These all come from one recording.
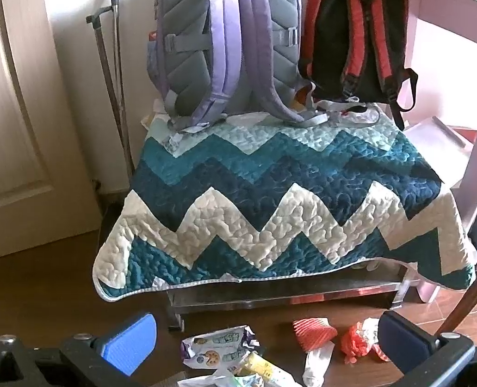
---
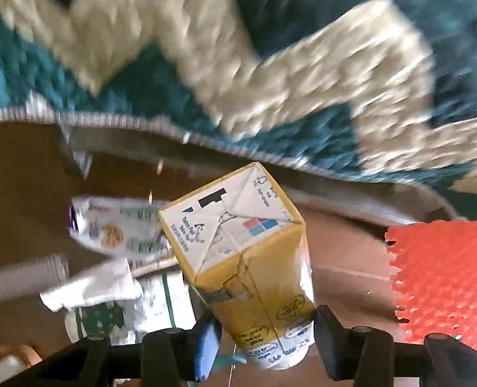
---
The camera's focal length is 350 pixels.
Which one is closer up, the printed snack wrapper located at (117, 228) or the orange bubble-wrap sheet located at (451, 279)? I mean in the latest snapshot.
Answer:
the orange bubble-wrap sheet
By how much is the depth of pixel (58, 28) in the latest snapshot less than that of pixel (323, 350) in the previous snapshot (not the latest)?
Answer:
0.510 metres
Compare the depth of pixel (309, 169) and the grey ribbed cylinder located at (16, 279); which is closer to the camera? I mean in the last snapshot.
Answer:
pixel (309, 169)
